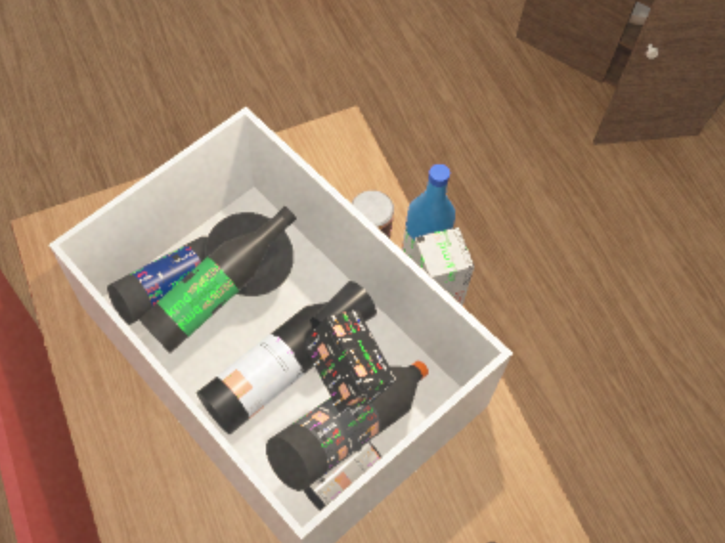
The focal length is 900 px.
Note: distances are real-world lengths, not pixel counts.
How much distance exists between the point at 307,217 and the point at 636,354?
1052mm

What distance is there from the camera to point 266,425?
1.473 meters

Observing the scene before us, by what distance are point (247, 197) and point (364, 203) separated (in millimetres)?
251

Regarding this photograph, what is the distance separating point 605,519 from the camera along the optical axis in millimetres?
2057

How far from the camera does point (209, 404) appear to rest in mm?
1404

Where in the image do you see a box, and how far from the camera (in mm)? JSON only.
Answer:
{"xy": [349, 360], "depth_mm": 1281}

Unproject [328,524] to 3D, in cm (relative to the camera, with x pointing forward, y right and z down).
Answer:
(124.0, -4.8, 34.9)

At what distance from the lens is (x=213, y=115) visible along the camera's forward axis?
2.555 m

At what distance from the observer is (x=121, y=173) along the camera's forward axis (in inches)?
96.51

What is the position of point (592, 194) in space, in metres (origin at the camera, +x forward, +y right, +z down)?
(2.470, 0.601, -0.204)

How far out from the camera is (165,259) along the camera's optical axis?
1501 mm

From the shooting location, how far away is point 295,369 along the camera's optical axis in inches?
57.11

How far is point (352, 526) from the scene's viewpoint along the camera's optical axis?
140.4 cm

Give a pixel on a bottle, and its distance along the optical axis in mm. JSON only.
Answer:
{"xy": [339, 431], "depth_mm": 1306}
